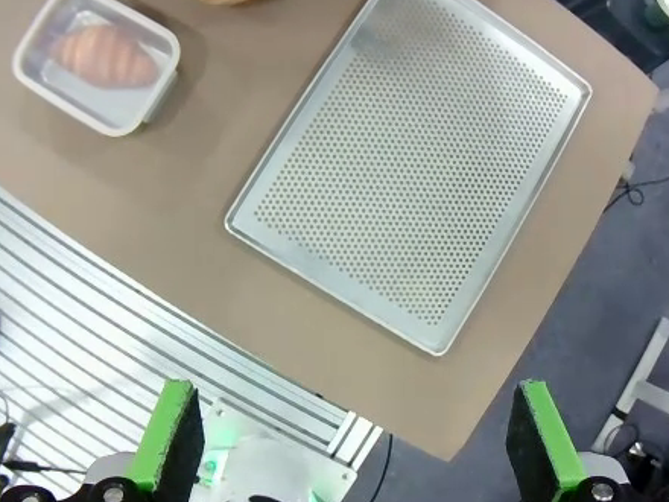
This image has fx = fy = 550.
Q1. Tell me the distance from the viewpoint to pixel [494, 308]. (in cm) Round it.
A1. 66 cm

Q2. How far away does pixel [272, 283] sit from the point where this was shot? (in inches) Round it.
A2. 25 in

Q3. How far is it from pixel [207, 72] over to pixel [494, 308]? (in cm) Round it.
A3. 45 cm

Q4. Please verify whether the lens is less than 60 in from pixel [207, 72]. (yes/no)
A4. yes

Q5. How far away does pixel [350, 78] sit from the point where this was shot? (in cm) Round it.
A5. 63 cm

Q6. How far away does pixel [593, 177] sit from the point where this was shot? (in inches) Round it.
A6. 26 in

